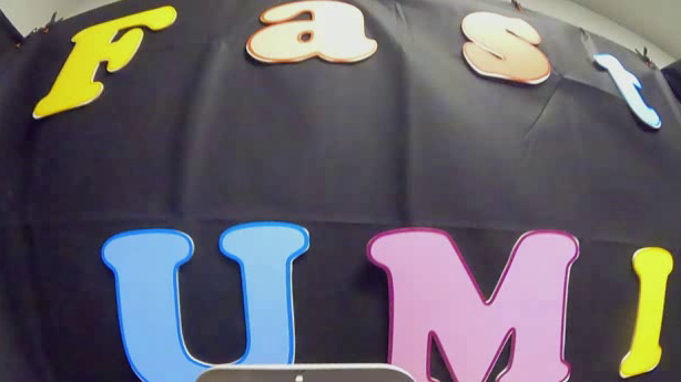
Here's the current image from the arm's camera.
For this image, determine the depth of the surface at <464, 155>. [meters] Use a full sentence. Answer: The camera sees the surface at <464, 155> at a depth of 0.55 meters.
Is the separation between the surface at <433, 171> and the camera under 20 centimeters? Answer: no
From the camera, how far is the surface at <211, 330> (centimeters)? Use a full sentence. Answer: The camera is separated from the surface at <211, 330> by 46 centimeters.
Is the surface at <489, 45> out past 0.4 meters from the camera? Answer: yes
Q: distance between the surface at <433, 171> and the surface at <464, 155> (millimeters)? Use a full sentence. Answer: Between the surface at <433, 171> and the surface at <464, 155>, the distance is 64 millimeters.
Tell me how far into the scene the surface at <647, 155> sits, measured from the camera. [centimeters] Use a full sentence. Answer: The camera is separated from the surface at <647, 155> by 56 centimeters.
